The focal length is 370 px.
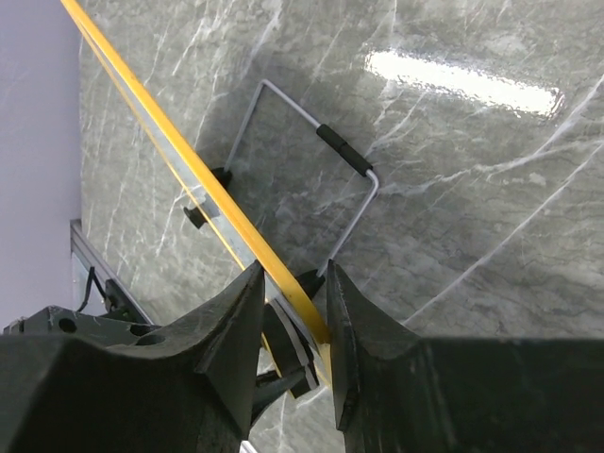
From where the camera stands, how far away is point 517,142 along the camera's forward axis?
0.204m

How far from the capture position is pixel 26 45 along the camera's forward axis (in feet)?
1.920

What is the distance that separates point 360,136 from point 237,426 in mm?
223

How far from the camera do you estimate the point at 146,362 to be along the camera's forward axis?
0.043 meters

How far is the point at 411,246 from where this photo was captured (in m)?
0.258

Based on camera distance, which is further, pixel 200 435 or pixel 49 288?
pixel 49 288

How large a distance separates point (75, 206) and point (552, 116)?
0.831 m

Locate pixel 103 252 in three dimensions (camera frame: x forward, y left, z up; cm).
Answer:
(67.8, 38.0, -5.1)

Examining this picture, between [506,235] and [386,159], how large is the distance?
9.2cm

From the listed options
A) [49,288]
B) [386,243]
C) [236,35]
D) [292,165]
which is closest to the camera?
[386,243]

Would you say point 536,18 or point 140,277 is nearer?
point 536,18

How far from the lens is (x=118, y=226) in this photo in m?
0.611

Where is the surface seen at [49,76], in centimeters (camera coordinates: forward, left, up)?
(62.1, 44.1, 25.0)

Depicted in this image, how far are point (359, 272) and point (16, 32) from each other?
659 mm

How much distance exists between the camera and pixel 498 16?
0.201 metres

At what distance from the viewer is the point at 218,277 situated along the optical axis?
428 millimetres

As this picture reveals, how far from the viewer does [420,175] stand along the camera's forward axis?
245 millimetres
